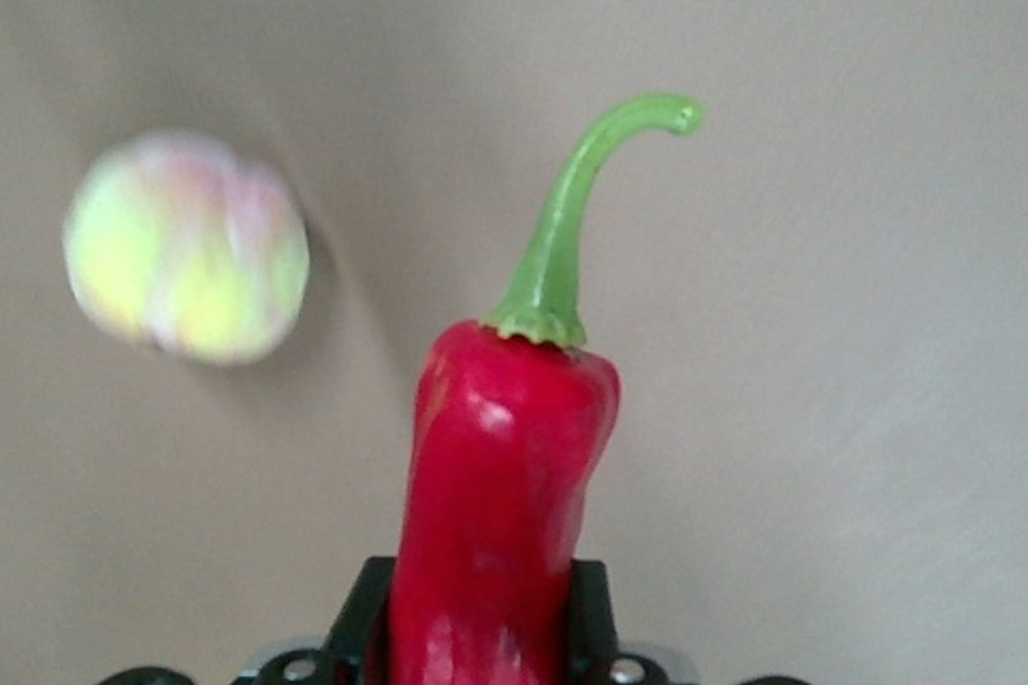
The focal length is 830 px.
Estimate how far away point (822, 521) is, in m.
0.308
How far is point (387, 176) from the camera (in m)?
0.305
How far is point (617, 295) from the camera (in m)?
0.302
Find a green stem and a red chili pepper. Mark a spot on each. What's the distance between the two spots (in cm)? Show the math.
Green stem: at (536, 308), depth: about 14.1 cm
Red chili pepper: at (517, 408), depth: about 12.9 cm
Difference across the image: about 1.6 cm
Depth difference = 14.1 - 12.9 = 1.2 cm
Total distance = sqrt(difference across the image^2 + depth difference^2) = sqrt(1.6^2 + 1.2^2) = 2.0 cm
